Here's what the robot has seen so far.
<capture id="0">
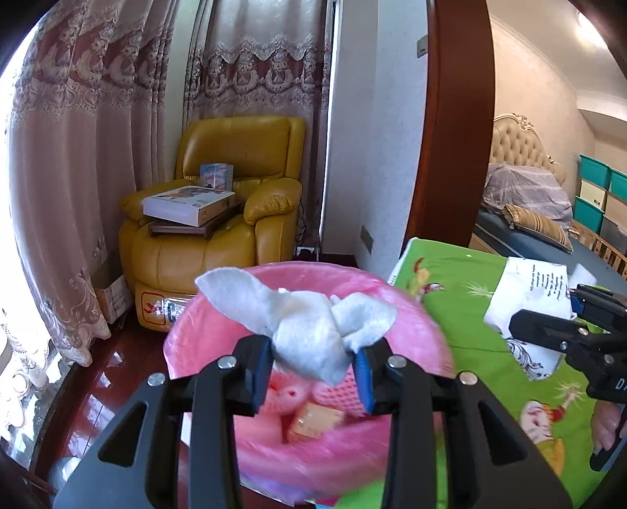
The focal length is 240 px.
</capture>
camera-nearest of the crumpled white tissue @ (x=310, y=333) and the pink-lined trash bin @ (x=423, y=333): The crumpled white tissue.
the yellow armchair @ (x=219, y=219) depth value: 100.7 centimetres.
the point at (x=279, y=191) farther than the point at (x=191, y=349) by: 78.0 centimetres.
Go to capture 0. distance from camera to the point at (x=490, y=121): 58.4 centimetres.
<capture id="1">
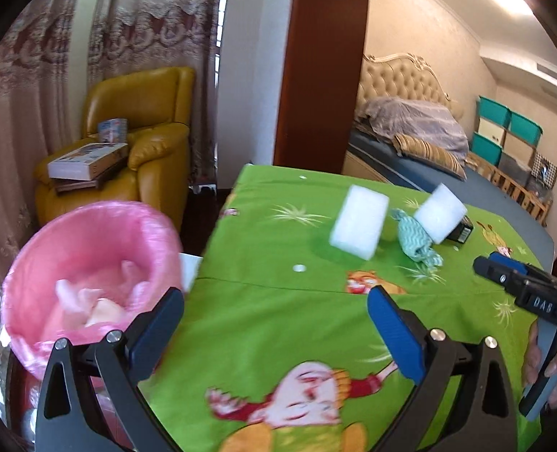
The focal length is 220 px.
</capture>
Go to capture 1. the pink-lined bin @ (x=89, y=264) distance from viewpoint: 25.0 centimetres.
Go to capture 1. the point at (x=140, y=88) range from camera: 100.8 centimetres.
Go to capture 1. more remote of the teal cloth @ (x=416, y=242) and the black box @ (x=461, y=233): The black box.
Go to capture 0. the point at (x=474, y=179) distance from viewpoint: 69.2 centimetres.
